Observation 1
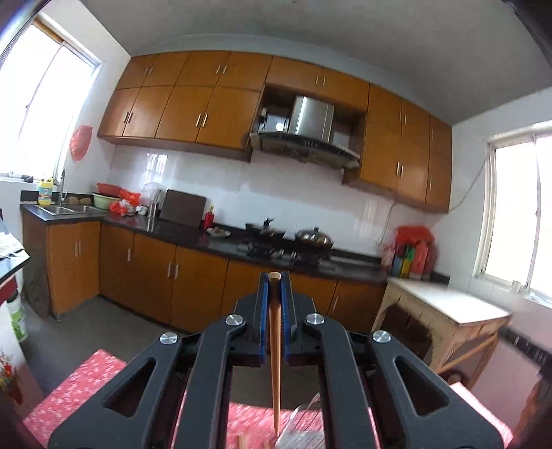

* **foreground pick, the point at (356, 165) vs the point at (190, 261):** the point at (190, 261)
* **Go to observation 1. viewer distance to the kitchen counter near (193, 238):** 1.5 m
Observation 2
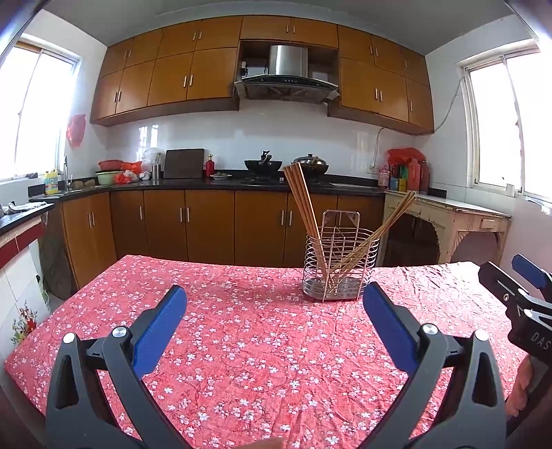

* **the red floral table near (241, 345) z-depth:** 0.3 m
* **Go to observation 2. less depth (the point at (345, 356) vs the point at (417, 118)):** the point at (345, 356)
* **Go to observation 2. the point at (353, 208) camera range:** 1.5 m
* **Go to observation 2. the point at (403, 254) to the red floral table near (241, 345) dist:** 1.3 m
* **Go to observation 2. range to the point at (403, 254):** 1.2 m
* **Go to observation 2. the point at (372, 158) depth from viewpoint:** 2.0 m
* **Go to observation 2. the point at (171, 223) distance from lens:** 1.5 m
